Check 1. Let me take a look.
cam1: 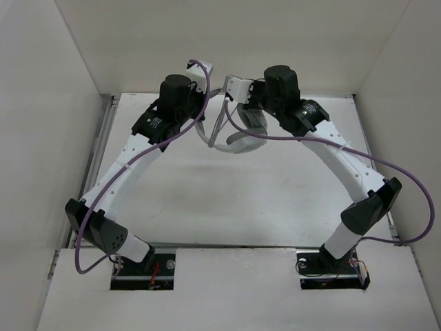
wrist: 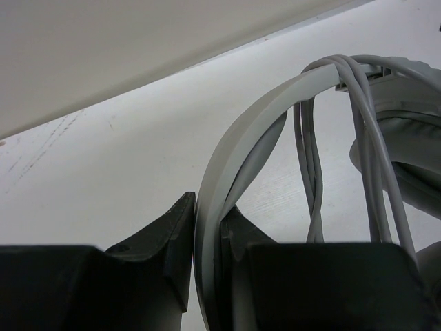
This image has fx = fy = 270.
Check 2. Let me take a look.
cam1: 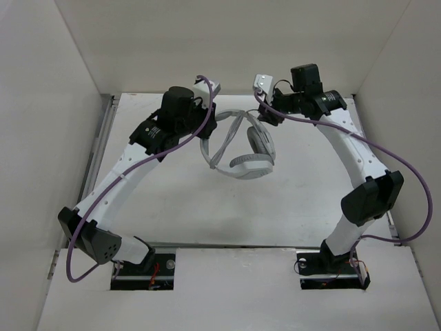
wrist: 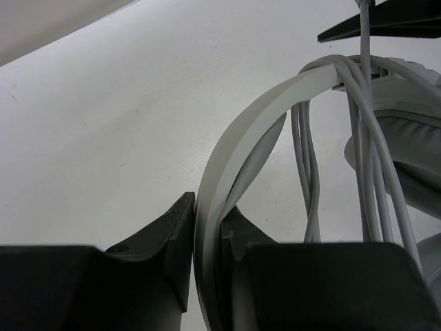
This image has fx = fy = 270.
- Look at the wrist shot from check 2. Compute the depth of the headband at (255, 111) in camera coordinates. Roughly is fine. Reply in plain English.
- I'd say 12 cm.
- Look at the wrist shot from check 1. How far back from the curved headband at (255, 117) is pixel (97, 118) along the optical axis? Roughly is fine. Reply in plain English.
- 44 cm behind.
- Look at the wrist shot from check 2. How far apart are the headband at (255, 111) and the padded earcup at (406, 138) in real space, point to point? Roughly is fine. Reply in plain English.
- Estimated: 9 cm.
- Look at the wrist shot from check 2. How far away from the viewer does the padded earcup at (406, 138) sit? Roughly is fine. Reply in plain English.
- Close to 15 cm.
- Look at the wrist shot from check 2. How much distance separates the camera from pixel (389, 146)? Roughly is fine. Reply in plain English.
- Roughly 16 cm from the viewpoint.
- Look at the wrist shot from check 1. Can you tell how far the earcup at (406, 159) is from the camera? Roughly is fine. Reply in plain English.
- 15 cm, roughly.
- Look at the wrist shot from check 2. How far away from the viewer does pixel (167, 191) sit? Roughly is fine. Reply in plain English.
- Maybe 45 cm.
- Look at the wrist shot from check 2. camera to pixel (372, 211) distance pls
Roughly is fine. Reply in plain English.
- About 13 cm from the camera.
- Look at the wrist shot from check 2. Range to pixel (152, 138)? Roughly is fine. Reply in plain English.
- 47 cm or so.
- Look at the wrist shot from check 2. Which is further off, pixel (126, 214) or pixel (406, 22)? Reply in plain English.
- Farther: pixel (126, 214)
